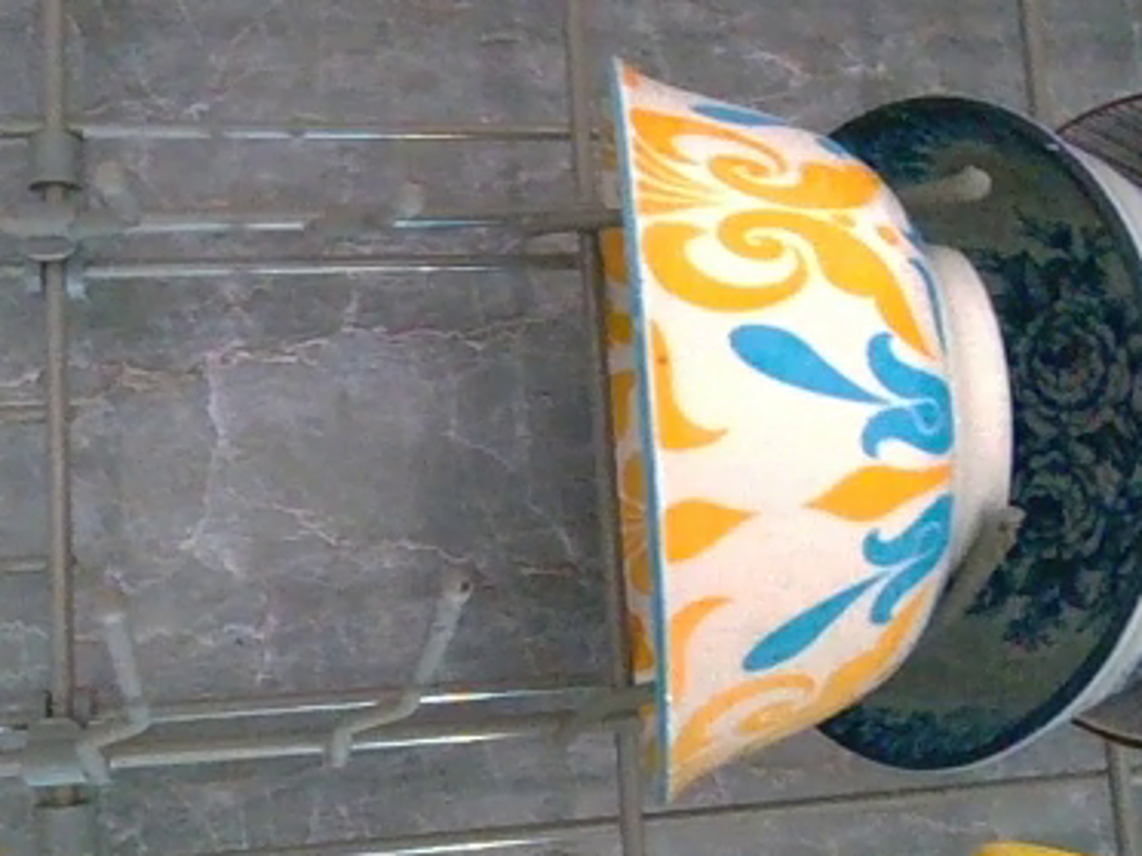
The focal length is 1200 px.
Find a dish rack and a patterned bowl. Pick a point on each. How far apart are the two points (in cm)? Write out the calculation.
Dish rack: at (56, 207), depth ≈ 25.6 cm
Patterned bowl: at (1128, 354), depth ≈ 16.5 cm
Offset across the image ≈ 18.4 cm
Depth offset = 25.6 − 16.5 = 9.1 cm
Total distance = √(offset across the image² + depth offset²) = √(18.4² + 9.1²) = 20.5 cm
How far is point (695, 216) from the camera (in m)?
0.154
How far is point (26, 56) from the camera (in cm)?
27.6
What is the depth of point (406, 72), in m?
0.289
